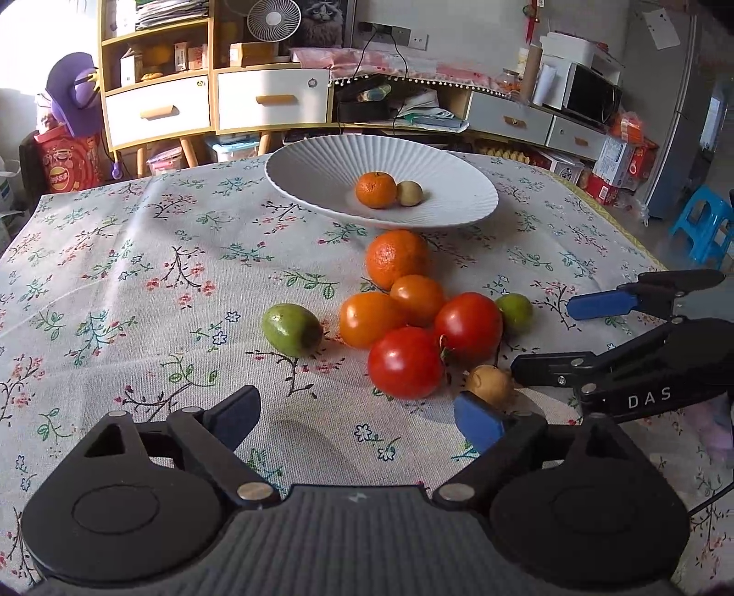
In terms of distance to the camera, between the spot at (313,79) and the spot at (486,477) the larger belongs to the spot at (313,79).
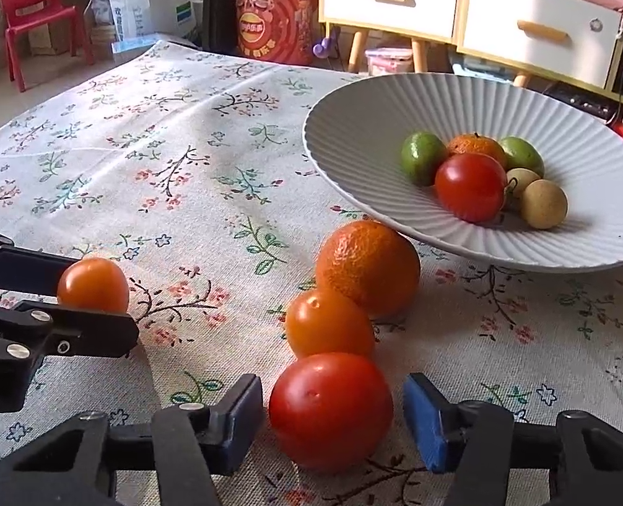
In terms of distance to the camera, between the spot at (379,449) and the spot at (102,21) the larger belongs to the spot at (102,21).
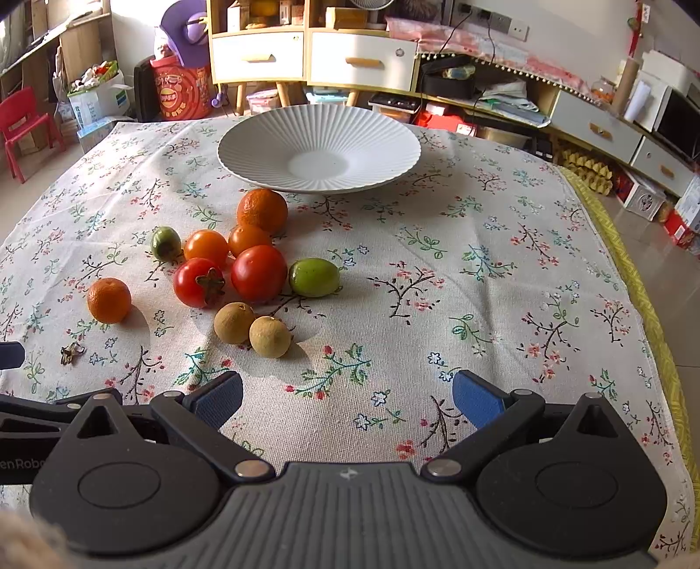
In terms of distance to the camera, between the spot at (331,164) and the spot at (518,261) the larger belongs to the spot at (331,164).
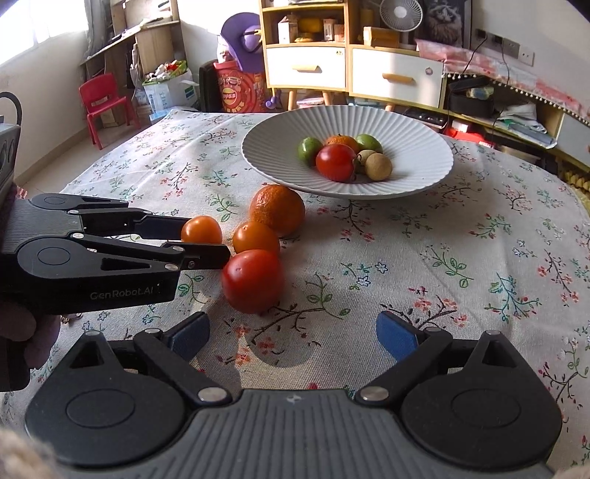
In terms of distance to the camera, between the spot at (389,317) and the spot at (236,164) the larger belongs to the spot at (236,164).
